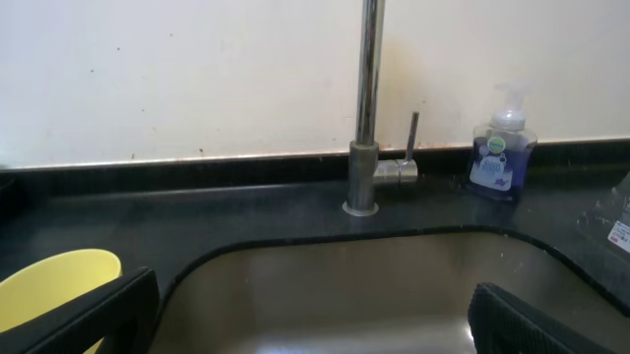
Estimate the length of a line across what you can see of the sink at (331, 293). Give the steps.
Actual size: about 40.5 cm
Edge pixels: (171, 293), (598, 293)
Apparent size = 598 - 171 = 427 px
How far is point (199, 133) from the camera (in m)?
0.444
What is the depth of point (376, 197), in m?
0.440
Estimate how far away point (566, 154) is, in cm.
50.8
